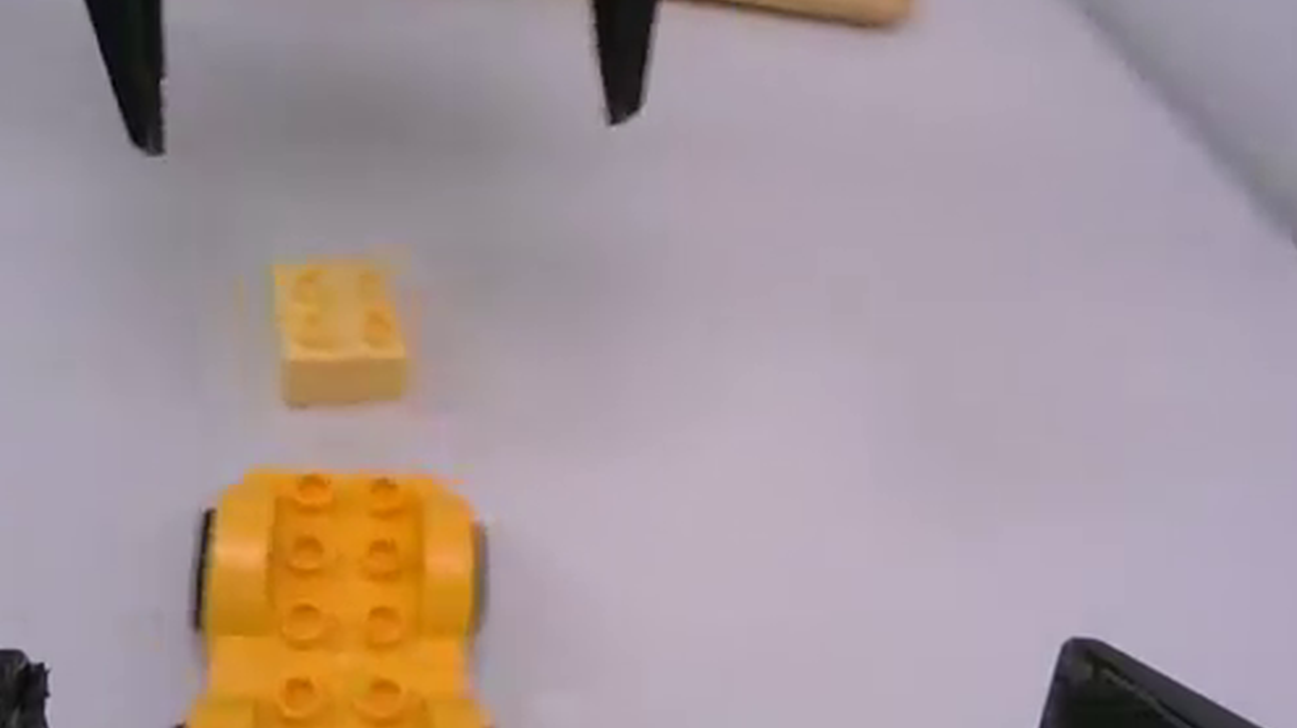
For a 2 centimeters opening, is the block located at (x=336, y=315) narrow enough? Return JSON. -> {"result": false}
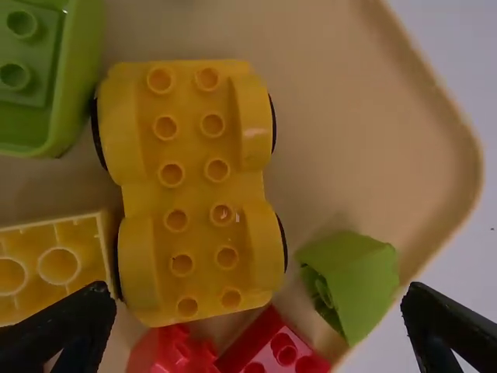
For a 9.8 centimeters opening, is the yellow block located at (x=187, y=124) narrow enough? Return JSON. -> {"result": true}
